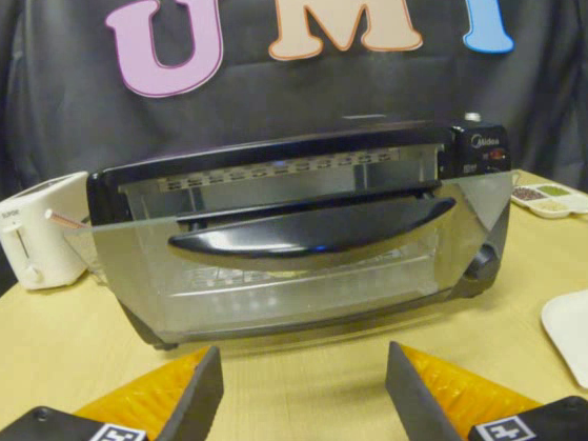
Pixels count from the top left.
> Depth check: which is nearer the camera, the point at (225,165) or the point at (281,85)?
The point at (225,165)
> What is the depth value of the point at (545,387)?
17.9 centimeters
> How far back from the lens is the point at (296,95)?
69.6 centimeters
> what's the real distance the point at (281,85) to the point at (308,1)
23.8 centimeters
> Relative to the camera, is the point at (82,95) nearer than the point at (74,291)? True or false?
False
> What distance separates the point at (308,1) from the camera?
60.8 centimeters
